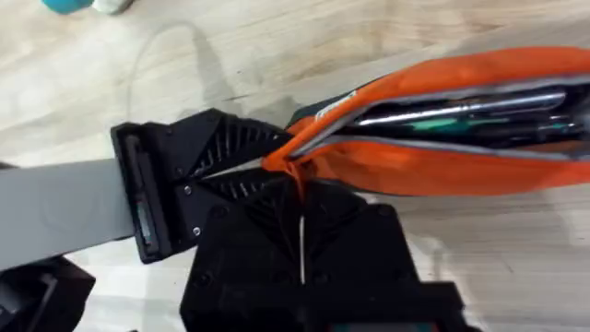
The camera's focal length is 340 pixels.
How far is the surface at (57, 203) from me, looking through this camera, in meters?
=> Around 0.200 m
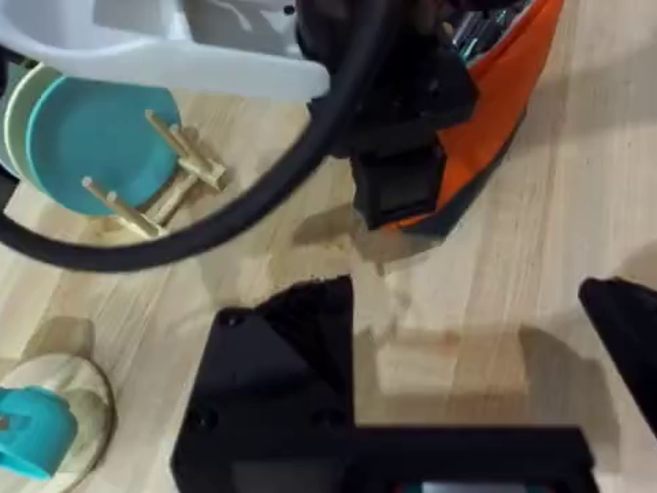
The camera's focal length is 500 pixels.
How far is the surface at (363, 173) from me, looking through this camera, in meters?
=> Around 0.230 m
